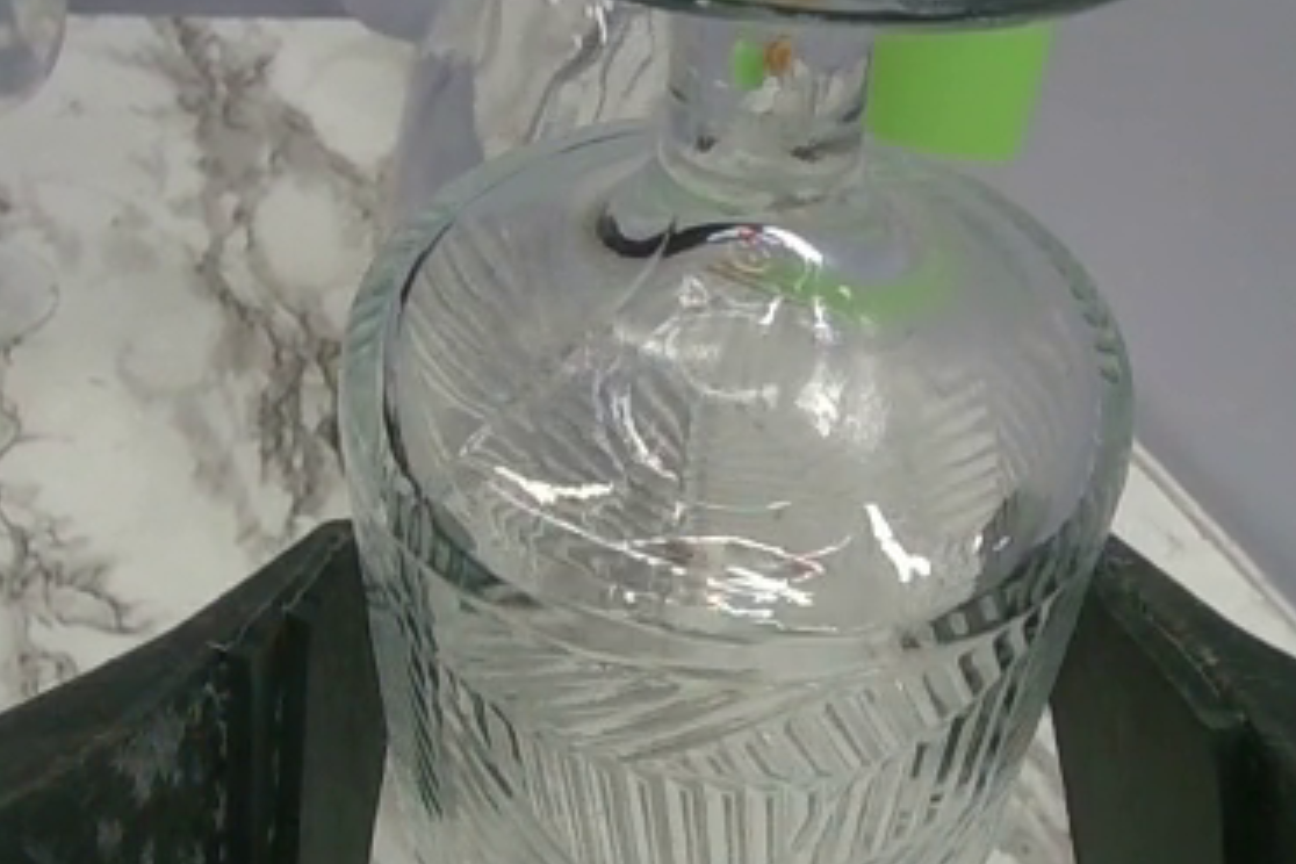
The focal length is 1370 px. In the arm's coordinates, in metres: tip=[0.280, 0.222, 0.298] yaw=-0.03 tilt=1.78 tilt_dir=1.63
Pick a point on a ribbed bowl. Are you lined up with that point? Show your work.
Ribbed bowl: pixel (736, 649)
Going straight down, the gripper lands at: (720, 558)
Error right in the picture ≈ -0.006 m
Error up in the picture ≈ -0.037 m
Picture right, in the arm's axes = (cos(yaw), sin(yaw)) = (cos(-0.03), sin(-0.03)) = (1.000, -0.030)
Picture up, in the arm's axes = (-sin(yaw), cos(yaw)) = (0.030, 1.000)
Move = error right * picture right + error up * picture up = -0.006 * (1.000, -0.030) + (-0.037) * (0.030, 1.000) = (-0.007, -0.037) m
Target = tip + move = (0.280, 0.222) + (-0.007, -0.037) = (0.273, 0.185) m
Length of the move = sqrt((-0.007)^2 + (-0.037)^2) = 0.038 m
Lined up (within 0.02 m)? 0.038 >= 0.02, so no
